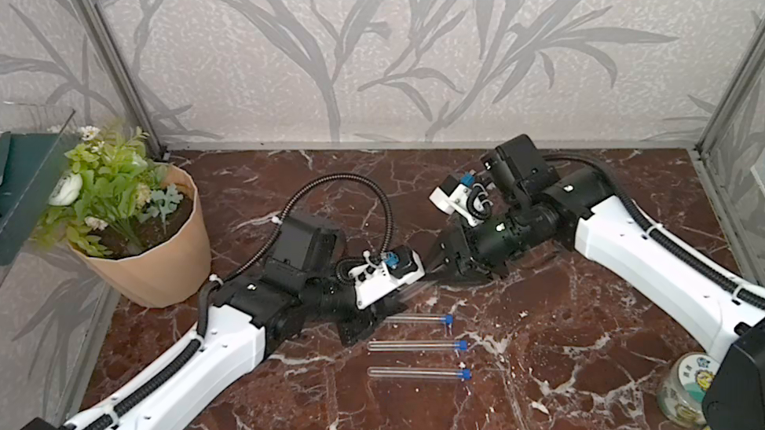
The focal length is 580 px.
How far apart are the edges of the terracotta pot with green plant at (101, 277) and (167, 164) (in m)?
0.199
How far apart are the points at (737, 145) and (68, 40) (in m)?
1.271
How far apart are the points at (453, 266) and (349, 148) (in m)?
0.596
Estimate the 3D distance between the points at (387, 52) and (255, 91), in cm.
28.5
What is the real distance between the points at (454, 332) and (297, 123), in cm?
56.3
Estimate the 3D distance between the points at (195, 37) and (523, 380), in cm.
83.2
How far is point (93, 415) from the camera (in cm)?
44.7
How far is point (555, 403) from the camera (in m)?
0.886
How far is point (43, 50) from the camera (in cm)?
91.1
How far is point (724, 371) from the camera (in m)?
0.477
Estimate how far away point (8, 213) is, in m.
0.650
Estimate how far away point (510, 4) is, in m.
1.022
